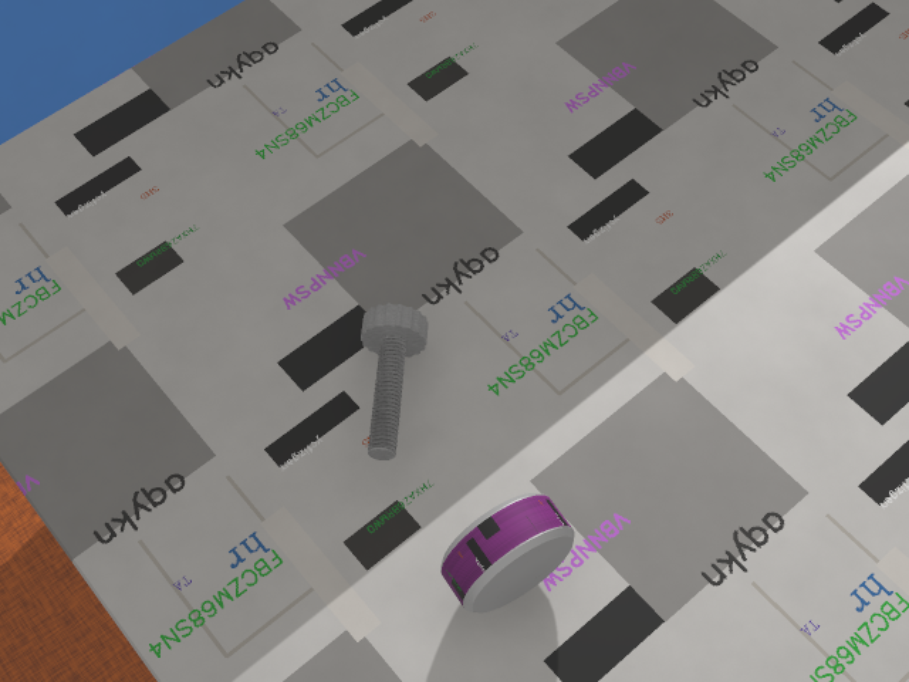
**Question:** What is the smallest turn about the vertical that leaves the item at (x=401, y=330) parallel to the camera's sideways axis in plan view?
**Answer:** 86 deg

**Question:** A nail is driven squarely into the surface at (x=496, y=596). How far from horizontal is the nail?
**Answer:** 0 deg

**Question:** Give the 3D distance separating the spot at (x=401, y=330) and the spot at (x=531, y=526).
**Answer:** 193 mm

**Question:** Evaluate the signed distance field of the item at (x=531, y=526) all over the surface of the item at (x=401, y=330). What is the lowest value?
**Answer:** 90 mm

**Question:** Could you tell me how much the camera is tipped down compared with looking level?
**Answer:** 59 deg

